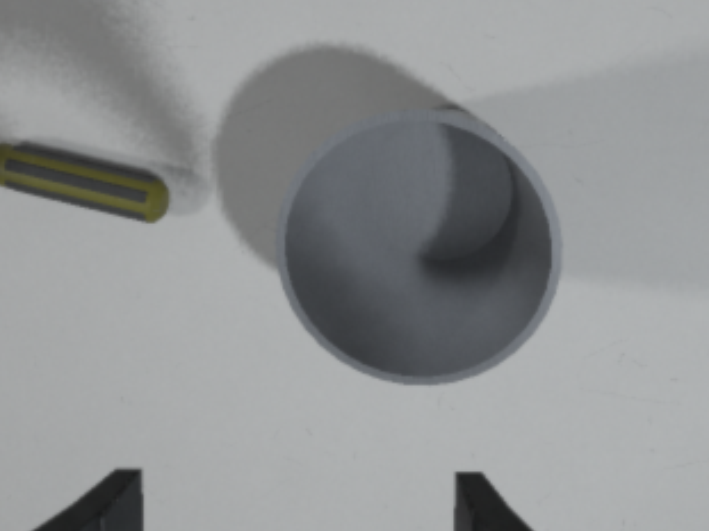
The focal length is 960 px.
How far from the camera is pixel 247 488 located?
42.6cm

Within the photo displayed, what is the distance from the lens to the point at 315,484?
1.374 ft

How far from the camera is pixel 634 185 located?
14.03 inches

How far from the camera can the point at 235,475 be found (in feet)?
1.393

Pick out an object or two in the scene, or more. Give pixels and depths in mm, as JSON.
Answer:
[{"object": "screwdriver", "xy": [69, 181], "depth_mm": 373}, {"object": "cup", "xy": [418, 247], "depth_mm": 373}]

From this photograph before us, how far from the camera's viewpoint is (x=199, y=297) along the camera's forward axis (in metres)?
0.400
